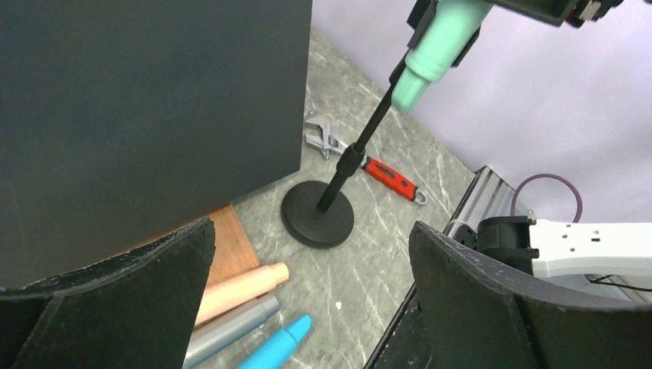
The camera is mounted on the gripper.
Straight-line distance, point (260, 36) to point (633, 41)? (Unit: m) Roughly is fine.
~0.54 m
Judging by depth only, is point (260, 36) nearer to the viewer than point (401, 170)?
yes
Estimate how far from the lens point (390, 145) is. (Unit: m) Roughly is fine.
Roughly 0.64 m.
Between point (424, 352) and point (330, 101), what's closest to the camera?
Pretty sure it's point (424, 352).
Could you tell me how far apart point (424, 352) and point (401, 170) really are? (Unit: m) Roughly is fine.
It comes to 0.31 m.
Find the distance between point (596, 264) and the camera. (Unit: m) Roughly is fine.
Looks like 0.39 m.
